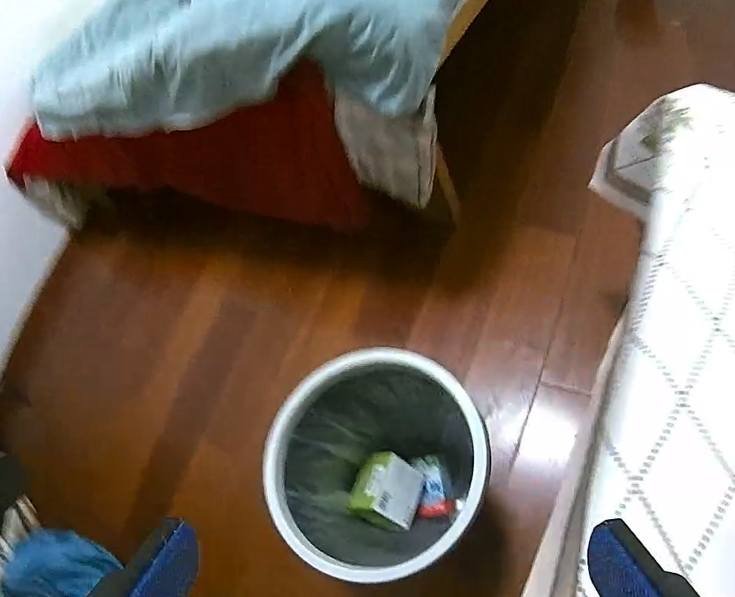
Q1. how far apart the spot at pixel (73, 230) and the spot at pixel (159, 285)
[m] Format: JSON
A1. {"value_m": 0.74}

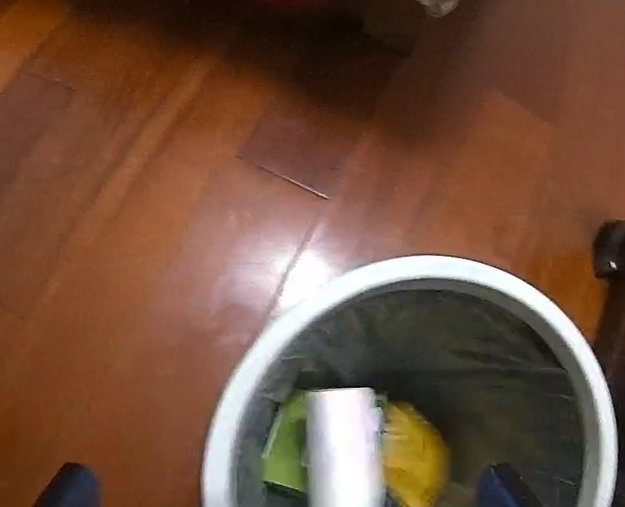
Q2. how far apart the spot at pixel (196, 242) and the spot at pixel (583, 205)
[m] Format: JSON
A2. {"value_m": 0.53}

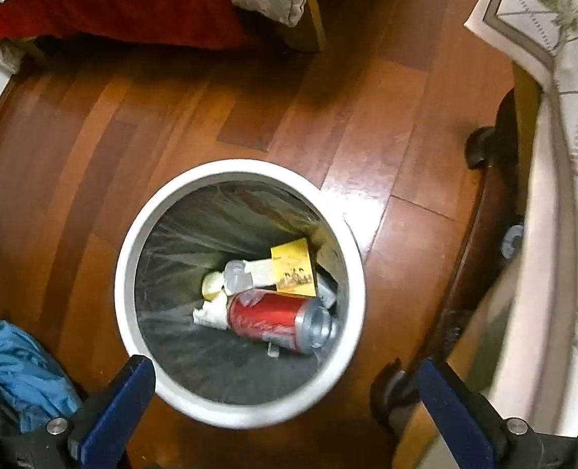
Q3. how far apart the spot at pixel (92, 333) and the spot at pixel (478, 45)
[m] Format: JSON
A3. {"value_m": 1.13}

